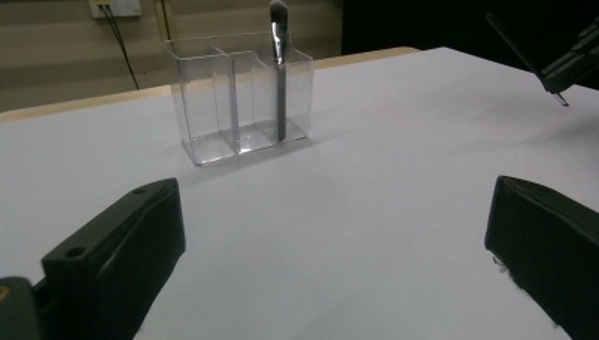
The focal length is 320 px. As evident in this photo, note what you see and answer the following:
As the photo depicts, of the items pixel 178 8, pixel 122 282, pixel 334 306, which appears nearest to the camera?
pixel 122 282

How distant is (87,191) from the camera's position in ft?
0.889

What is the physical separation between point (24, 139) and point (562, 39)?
1241 millimetres

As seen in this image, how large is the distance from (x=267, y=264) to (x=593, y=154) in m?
0.377

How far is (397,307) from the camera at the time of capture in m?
0.193

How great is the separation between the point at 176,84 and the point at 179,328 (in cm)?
19.0

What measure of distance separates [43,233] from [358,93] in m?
0.393

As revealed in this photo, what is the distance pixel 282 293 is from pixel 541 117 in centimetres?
42.7

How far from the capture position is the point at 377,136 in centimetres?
36.7

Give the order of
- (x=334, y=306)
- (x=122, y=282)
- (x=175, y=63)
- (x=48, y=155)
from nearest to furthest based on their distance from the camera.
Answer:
(x=122, y=282), (x=334, y=306), (x=175, y=63), (x=48, y=155)

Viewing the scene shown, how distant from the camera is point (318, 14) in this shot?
69.24 inches

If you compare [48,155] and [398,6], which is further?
[398,6]

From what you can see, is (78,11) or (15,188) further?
(78,11)

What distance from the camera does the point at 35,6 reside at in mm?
1100

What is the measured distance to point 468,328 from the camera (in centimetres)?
18.3

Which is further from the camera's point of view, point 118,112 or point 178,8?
point 178,8

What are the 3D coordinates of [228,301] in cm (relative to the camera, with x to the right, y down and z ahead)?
(-4.2, 7.8, 19.3)

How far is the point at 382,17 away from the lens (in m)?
1.469

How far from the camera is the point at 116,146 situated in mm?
329

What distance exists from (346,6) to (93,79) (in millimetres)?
1098

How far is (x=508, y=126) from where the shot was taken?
15.70 inches

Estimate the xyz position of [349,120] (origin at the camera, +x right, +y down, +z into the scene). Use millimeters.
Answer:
(62, -61, 397)

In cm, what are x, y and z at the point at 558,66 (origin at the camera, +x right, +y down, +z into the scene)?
(28.2, -11.3, 34.5)
